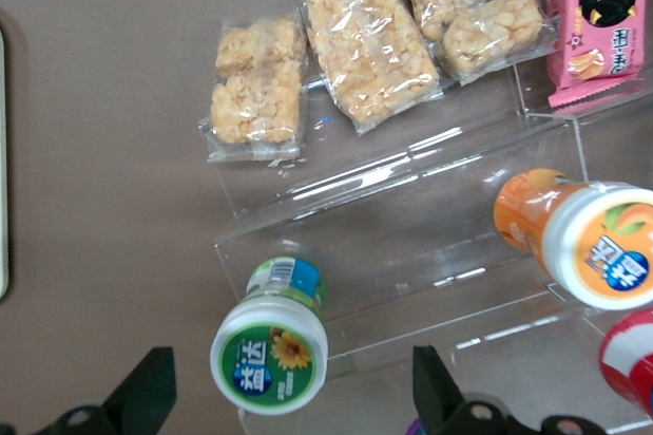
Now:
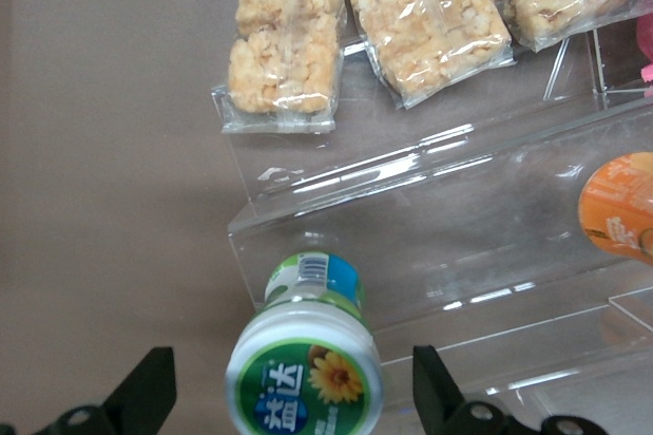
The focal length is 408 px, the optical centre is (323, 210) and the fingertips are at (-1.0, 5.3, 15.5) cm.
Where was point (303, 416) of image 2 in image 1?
[268, 379]
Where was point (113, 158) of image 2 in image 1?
[118, 182]
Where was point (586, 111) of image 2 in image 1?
[513, 130]
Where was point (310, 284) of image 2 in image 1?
[276, 283]
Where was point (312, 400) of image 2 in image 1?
[274, 367]
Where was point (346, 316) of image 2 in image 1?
[299, 306]
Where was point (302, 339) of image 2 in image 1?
[264, 323]
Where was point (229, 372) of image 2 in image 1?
[213, 349]
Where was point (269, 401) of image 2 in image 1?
[243, 369]
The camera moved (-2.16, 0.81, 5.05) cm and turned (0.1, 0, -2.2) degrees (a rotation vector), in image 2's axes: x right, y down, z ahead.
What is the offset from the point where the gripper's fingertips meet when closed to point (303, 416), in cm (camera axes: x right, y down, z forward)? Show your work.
Match in image 1: (268, 379)
Lens distortion: small
With the camera's turn undone = (268, 379) rotated by (-0.1, 0, 2.2) degrees = (261, 378)
Disparity in x = 261 - 303 = -42 px
Pixels from centre = 261 - 323 = -62 px
Depth = (focal length * move right - pixels from centre * move ahead) / disparity = (408 * (-2.16) - (-62) * 5.05) / (-42) = (-881.28 - (-313.1)) / (-42) = -568.18 / (-42) = 13.5 cm
Right of the camera = (x - centre x) * depth / focal length = (303 - 323) * 13.5 / 408 = -0.7 cm
Down from the camera = (y - centre y) * depth / focal length = (416 - 210) * 13.5 / 408 = 6.8 cm
From the fingertips = (right, down, depth) - fingertips = (-0.7, 6.8, 13.5) - (-1.0, 5.3, 15.5) = (0.3, 1.5, -2.0) cm
Between the fingers? maybe
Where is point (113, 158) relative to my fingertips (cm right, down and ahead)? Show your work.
Match in image 1: (118, 182)
Lens distortion: small
With the camera's turn undone = (118, 182) rotated by (-0.1, 0, 2.2) degrees = (119, 175)
Disparity in y = 175 - 158 = 17 px
Pixels from centre = 175 - 210 = -35 px
Depth = (focal length * move down - pixels from centre * move ahead) / disparity = (408 * 0.81 - (-35) * 5.05) / 17 = (330.48 - (-176.75)) / 17 = 507.23 / 17 = 29.8 cm
Right of the camera ~ -15.5 cm
Down from the camera ~ -3.8 cm
From the fingertips = (right, down, depth) - fingertips = (-15.5, -3.8, 29.8) - (-1.0, 5.3, 15.5) = (-14.5, -9.1, 14.3) cm
Between the fingers? no
